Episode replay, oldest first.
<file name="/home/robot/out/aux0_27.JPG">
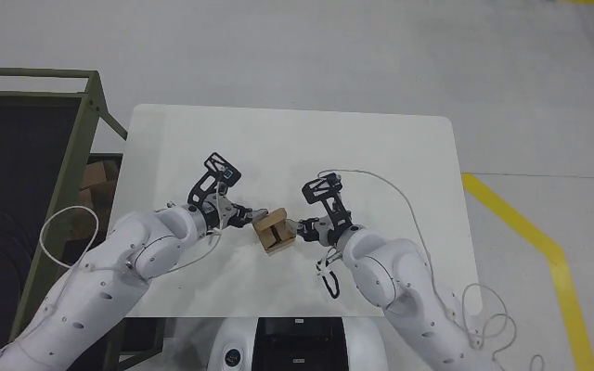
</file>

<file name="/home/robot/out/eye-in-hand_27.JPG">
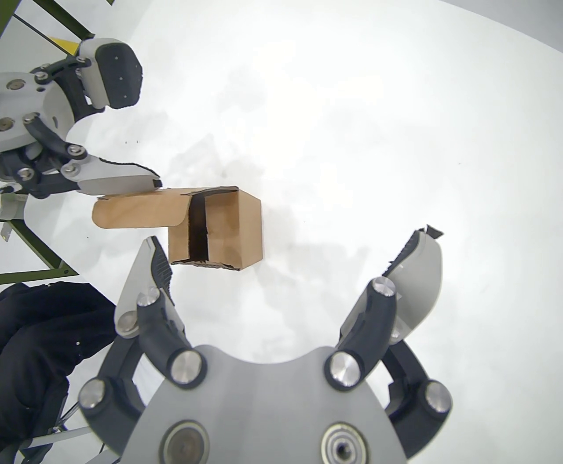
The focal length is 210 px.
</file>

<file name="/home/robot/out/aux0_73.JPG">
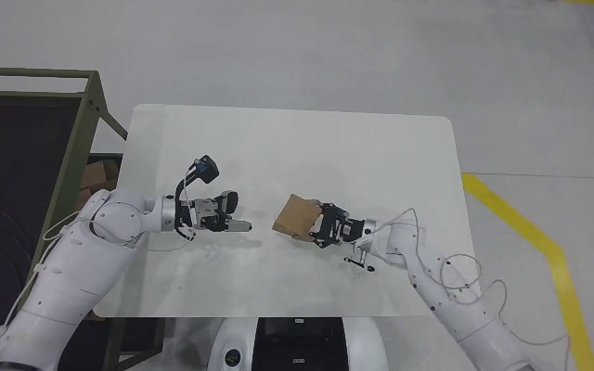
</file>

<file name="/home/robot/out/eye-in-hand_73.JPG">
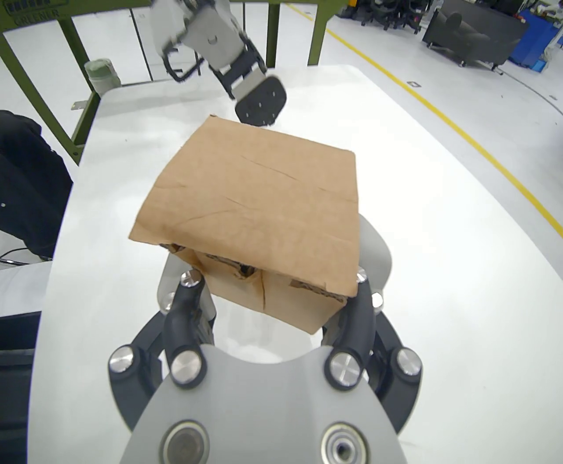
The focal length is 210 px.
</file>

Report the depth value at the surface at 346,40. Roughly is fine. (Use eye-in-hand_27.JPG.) 26 cm.
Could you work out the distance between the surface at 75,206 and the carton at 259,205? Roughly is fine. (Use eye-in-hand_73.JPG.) 32 cm.
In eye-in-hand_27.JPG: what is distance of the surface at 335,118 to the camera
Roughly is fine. 26 cm.
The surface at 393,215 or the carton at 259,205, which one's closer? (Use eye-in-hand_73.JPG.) The carton at 259,205.
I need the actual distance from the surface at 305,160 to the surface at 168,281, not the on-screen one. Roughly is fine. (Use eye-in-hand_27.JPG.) 22 cm.
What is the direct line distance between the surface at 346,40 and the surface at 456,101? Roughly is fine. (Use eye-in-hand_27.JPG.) 16 cm.
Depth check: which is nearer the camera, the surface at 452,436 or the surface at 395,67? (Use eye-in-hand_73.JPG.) The surface at 452,436.
